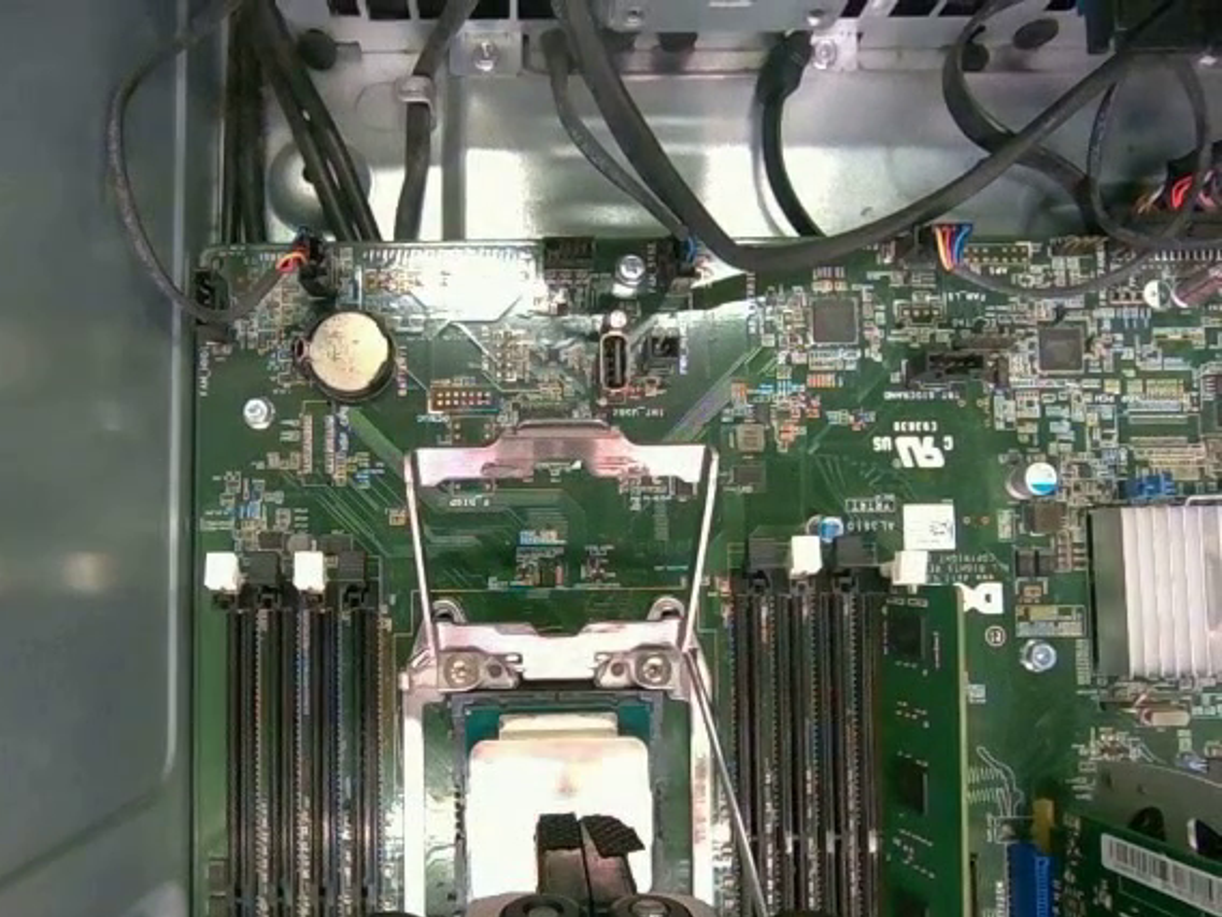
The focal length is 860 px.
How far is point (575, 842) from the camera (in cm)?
14.7
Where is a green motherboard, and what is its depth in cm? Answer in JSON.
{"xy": [794, 472], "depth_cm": 21.5}
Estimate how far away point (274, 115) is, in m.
0.24
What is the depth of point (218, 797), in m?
0.21
